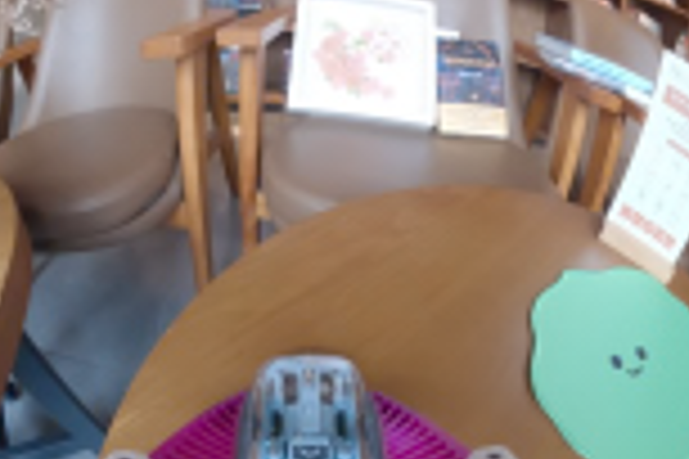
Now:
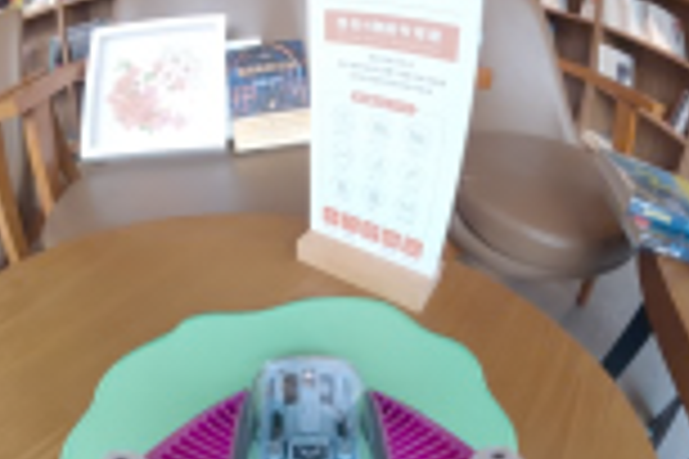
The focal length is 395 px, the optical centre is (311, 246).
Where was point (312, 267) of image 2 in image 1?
[609, 246]
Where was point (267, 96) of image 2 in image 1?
[470, 88]
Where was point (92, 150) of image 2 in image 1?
[298, 101]
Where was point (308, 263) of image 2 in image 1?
[607, 242]
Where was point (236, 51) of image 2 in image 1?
[443, 40]
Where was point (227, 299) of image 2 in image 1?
[574, 259]
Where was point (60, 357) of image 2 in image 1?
[473, 295]
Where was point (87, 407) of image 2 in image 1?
[524, 336]
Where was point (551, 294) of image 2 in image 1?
hidden
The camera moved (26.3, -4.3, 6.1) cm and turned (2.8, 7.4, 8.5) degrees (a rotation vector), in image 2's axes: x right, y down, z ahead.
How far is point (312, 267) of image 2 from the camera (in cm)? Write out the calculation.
Same point in image 1: (609, 246)
Lens distortion: too large to triangulate
Depth by eye ≈ 30.4 cm
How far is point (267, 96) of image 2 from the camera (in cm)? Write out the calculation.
Same point in image 1: (470, 88)
Lens distortion: too large to triangulate
Depth by eye ≈ 70.7 cm
